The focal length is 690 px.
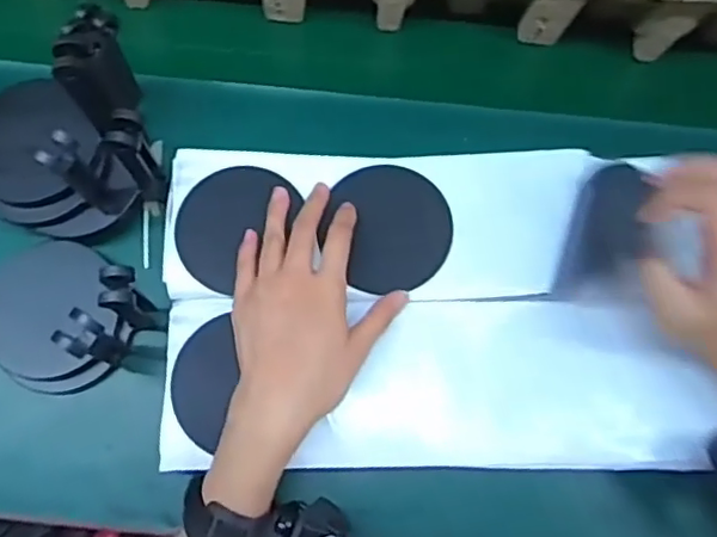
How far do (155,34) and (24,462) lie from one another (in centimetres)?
38.2

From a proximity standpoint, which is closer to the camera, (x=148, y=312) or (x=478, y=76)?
(x=148, y=312)

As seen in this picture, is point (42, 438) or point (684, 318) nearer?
point (684, 318)

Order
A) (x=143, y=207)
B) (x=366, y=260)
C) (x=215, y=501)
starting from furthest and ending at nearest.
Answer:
(x=143, y=207)
(x=366, y=260)
(x=215, y=501)

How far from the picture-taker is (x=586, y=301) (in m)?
0.486

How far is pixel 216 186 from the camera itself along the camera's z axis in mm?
489

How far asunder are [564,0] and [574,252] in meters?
0.209

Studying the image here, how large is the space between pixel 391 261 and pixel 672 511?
0.877 feet

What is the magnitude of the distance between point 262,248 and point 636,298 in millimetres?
253

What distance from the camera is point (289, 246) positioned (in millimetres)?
460

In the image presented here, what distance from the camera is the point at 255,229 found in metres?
0.479

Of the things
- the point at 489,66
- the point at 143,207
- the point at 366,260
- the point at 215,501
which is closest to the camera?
the point at 215,501

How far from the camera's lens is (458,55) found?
0.633m

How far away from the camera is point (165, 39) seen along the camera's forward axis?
624 mm

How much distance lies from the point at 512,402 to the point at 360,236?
167 mm

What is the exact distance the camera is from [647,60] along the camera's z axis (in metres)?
0.609

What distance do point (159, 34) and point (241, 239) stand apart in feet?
0.870

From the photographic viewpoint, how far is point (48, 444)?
486mm

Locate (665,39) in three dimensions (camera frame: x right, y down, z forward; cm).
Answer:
(25.6, -19.3, 57.6)

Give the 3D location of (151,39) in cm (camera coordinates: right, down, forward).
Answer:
(-19.5, -21.5, 62.0)

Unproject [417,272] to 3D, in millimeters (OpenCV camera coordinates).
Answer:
(40, 1, 478)

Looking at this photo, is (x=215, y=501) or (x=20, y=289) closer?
(x=215, y=501)

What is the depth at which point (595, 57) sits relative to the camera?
2.023 feet
